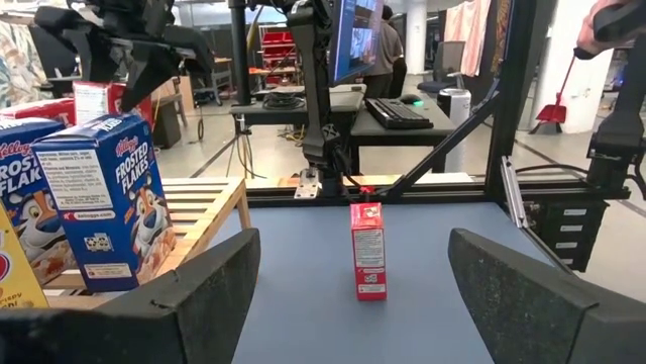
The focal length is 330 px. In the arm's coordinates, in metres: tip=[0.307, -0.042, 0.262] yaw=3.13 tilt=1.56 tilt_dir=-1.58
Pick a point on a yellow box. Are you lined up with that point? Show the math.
Yellow box: pixel (21, 292)
Going straight down, the gripper lands: below the image
Gap right in the image ~ -0.177 m
Gap up in the image ~ 0.046 m
Image right, in the arm's axes = (cos(yaw), sin(yaw)) = (cos(3.13), sin(3.13)) = (-1.000, 0.012)
Image up, in the arm's axes = (-sin(yaw), cos(yaw)) = (-0.012, -1.000)
Move = gap right * image right + gap up * image up = -0.177 * (-1.000, 0.012) + 0.046 * (-0.012, -1.000) = (0.176, -0.048) m
Target = tip + move = (0.307, -0.042) + (0.176, -0.048) = (0.483, -0.090) m
Length of the move = sqrt(0.176**2 + (-0.048)**2) = 0.182 m
Lined up (within 0.02 m)? 0.182 >= 0.02, so no
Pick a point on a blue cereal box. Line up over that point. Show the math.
Blue cereal box: pixel (95, 157)
Going straight down, the gripper lands: below the image
Gap right in the image ~ -0.157 m
Gap up in the image ~ 0.102 m
Image right, in the arm's axes = (cos(yaw), sin(yaw)) = (cos(3.13), sin(3.13)) = (-1.000, 0.012)
Image up, in the arm's axes = (-sin(yaw), cos(yaw)) = (-0.012, -1.000)
Move = gap right * image right + gap up * image up = -0.157 * (-1.000, 0.012) + 0.102 * (-0.012, -1.000) = (0.156, -0.104) m
Target = tip + move = (0.307, -0.042) + (0.156, -0.104) = (0.463, -0.146) m
Length of the move = sqrt(0.156**2 + (-0.104)**2) = 0.187 m
Lined up before the move (within 0.02 m)? 0.187 >= 0.02, so no
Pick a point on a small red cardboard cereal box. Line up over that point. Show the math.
Small red cardboard cereal box: pixel (97, 96)
Going straight down, the gripper lands: below the image
Gap right in the image ~ -0.252 m
Gap up in the image ~ 0.255 m
Image right, in the arm's axes = (cos(yaw), sin(yaw)) = (cos(3.13), sin(3.13)) = (-1.000, 0.012)
Image up, in the arm's axes = (-sin(yaw), cos(yaw)) = (-0.012, -1.000)
Move = gap right * image right + gap up * image up = -0.252 * (-1.000, 0.012) + 0.255 * (-0.012, -1.000) = (0.249, -0.258) m
Target = tip + move = (0.307, -0.042) + (0.249, -0.258) = (0.556, -0.300) m
Length of the move = sqrt(0.249**2 + (-0.258)**2) = 0.359 m
Lined up before the move (within 0.02 m)? 0.359 >= 0.02, so no
